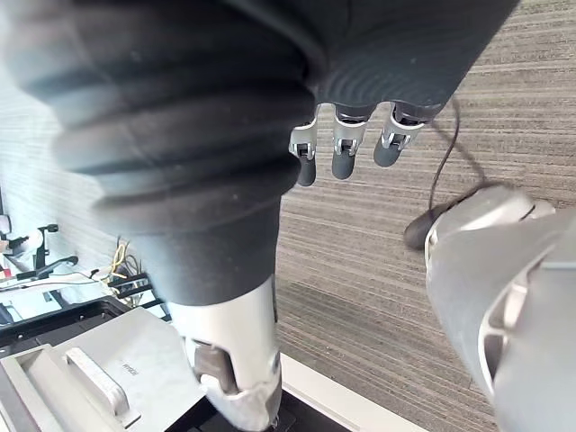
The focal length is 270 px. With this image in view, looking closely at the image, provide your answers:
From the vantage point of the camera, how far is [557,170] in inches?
19.16

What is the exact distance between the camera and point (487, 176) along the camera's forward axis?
21.31 inches

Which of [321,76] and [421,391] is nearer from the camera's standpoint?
[321,76]

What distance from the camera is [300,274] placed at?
0.821m

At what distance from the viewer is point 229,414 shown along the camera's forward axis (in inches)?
2.83

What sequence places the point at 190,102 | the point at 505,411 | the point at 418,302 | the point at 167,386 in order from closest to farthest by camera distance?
the point at 190,102, the point at 505,411, the point at 167,386, the point at 418,302

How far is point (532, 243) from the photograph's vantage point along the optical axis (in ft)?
0.615

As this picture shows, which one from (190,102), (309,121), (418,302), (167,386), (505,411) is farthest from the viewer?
(418,302)

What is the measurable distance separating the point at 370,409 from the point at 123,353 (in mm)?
600

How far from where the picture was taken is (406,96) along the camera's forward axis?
0.308ft

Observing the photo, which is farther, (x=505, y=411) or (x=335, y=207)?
(x=335, y=207)

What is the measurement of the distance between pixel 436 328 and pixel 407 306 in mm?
75

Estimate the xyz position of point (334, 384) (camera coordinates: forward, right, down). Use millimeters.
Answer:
(765, 148, 440)

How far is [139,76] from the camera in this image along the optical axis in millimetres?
39

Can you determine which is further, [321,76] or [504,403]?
[504,403]

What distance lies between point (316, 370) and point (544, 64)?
879 millimetres

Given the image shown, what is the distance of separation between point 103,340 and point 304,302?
1.712ft

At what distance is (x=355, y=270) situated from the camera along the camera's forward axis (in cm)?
72.2

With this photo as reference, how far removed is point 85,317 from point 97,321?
0.105 ft

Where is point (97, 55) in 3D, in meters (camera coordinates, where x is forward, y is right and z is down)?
(0.036, -0.025, -0.023)

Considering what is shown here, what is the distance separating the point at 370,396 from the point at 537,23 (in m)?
0.909

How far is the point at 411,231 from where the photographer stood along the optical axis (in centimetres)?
62.6

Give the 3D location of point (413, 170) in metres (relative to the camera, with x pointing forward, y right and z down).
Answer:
(0.604, 0.292, -0.126)
